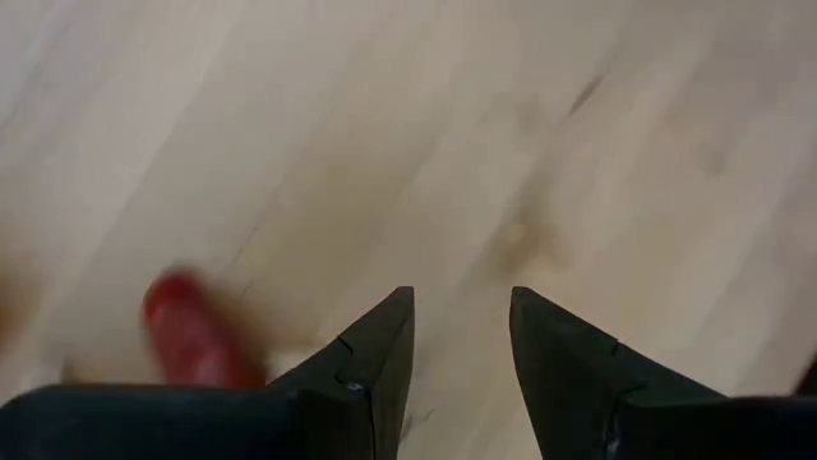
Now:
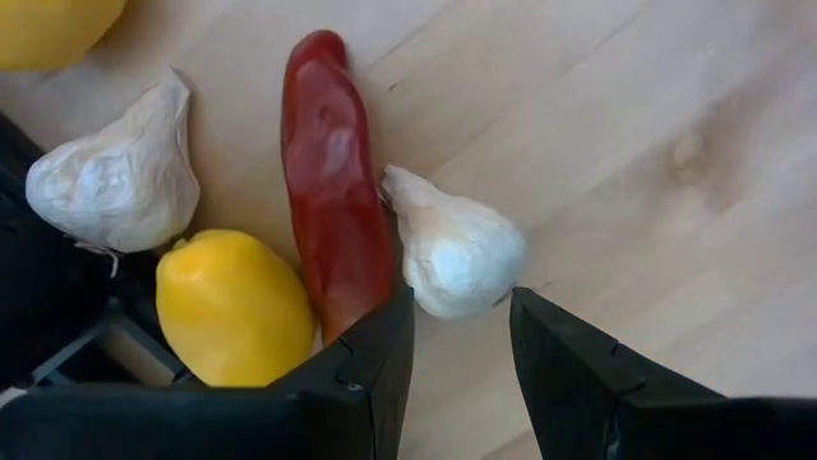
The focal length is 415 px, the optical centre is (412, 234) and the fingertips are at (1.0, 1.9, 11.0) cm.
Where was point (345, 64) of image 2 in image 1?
[196, 295]
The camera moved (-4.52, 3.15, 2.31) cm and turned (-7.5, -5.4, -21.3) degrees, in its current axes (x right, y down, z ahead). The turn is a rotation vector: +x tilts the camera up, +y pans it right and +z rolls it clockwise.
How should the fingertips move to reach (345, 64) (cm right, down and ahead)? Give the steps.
Match in image 1: (196, 295)
Lens distortion: small
Without the rotation = (196, 295) rotated by (7.5, 5.4, 21.3) degrees = (245, 168)
Shift in y = 168 - 64 = 104 px
Pixels from centre = 168 - 234 = -66 px
Depth = (focal length * move down - pixels from centre * move ahead) / shift = (415 * 3.15 - (-66) * 2.31) / 104 = (1307.25 - (-152.46)) / 104 = 1459.71 / 104 = 14.0 cm
Right of the camera = (x - centre x) * depth / focal length = (345 - 412) * 14.0 / 415 = -2.3 cm
Down from the camera = (y - centre y) * depth / focal length = (64 - 234) * 14.0 / 415 = -5.7 cm
From the fingertips = (right, down, depth) - fingertips = (-2.3, -5.7, 14.0) - (1.0, 1.9, 11.0) = (-3.3, -7.6, 3.0) cm
Between the fingers? no
